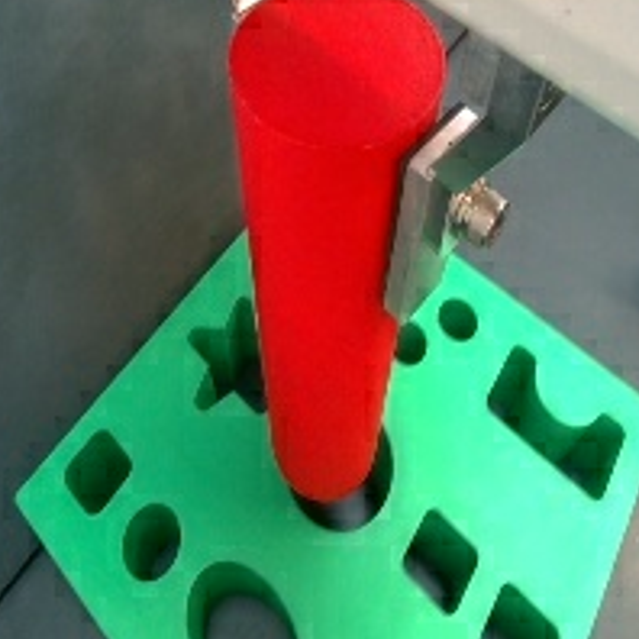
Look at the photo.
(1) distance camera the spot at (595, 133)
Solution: 42.3 centimetres
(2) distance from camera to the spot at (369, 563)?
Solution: 22.6 centimetres
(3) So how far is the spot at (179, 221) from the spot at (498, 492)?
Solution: 21.5 centimetres
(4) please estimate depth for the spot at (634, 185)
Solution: 39.8 centimetres
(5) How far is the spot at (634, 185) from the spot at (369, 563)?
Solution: 32.4 centimetres
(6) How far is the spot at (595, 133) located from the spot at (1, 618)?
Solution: 48.8 centimetres
